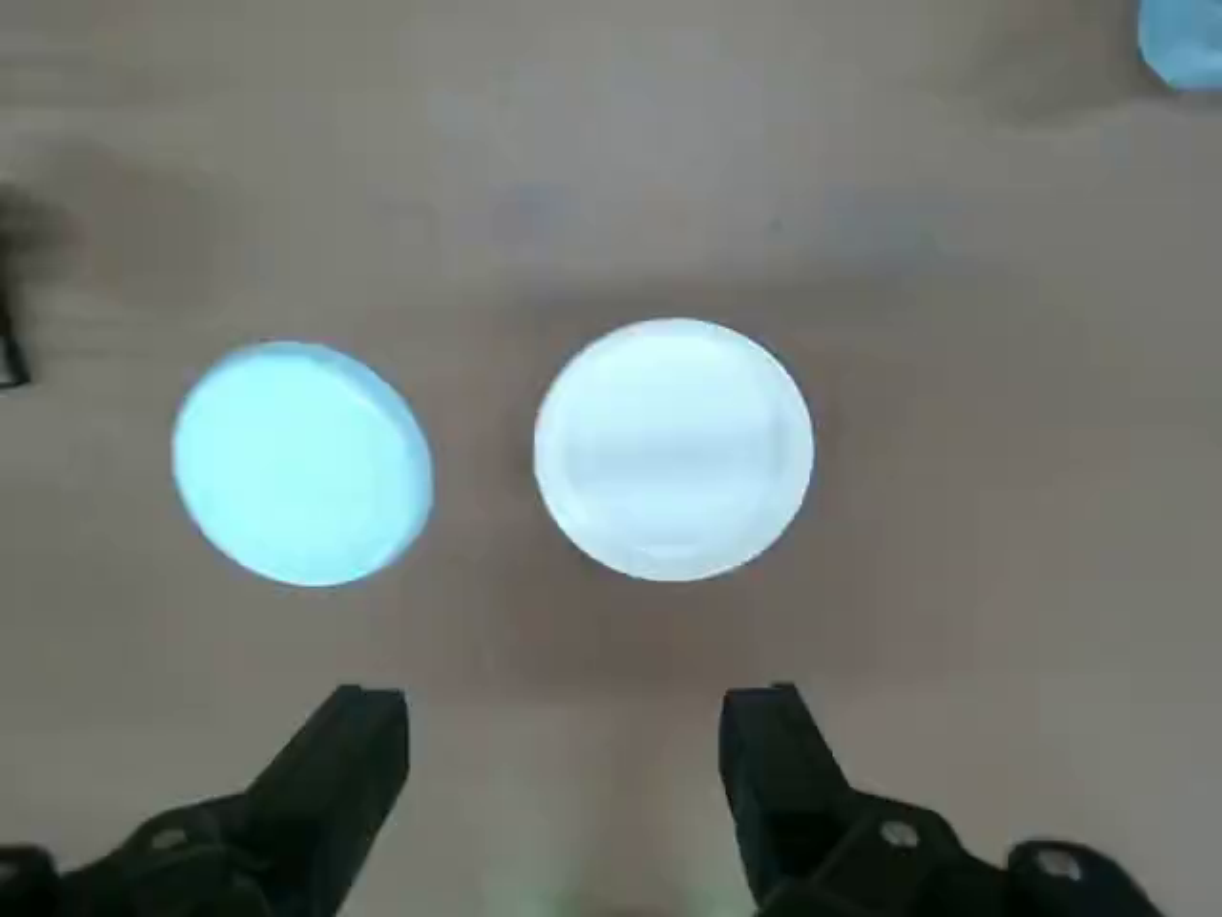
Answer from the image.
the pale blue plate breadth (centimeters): 18
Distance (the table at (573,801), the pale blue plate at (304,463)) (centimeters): 36
